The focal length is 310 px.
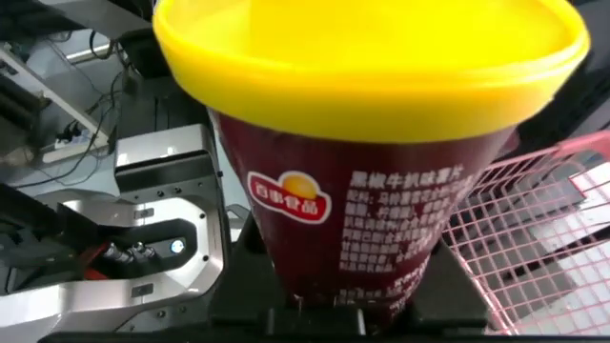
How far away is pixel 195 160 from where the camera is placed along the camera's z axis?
1.418 feet

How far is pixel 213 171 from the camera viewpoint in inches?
17.52

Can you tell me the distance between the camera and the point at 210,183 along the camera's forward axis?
1.440 feet

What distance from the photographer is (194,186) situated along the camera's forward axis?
439mm

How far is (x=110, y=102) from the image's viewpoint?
1.52m

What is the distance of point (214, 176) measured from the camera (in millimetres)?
444

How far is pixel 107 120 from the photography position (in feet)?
4.76

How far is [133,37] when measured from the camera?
1.476 ft
